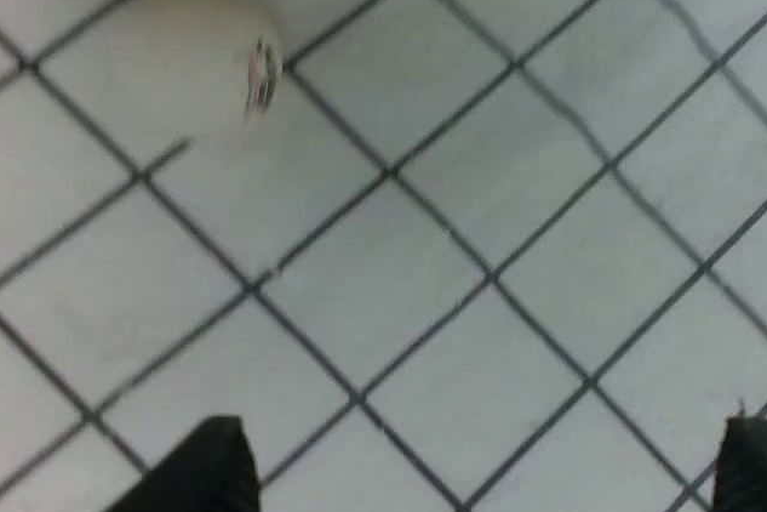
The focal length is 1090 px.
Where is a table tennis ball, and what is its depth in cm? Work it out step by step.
Location: (195, 61)
Edges: (107, 59), (282, 59)
Size in pixels = 282 − 107 = 175 px
Physical size ≈ 4.6 cm
Depth = focal length × physical size ÷ size in pixels = 1090 × 4.6 ÷ 175 = 28.7 cm
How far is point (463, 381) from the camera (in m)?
0.298
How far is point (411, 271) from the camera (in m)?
0.303
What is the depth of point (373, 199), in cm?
30.5
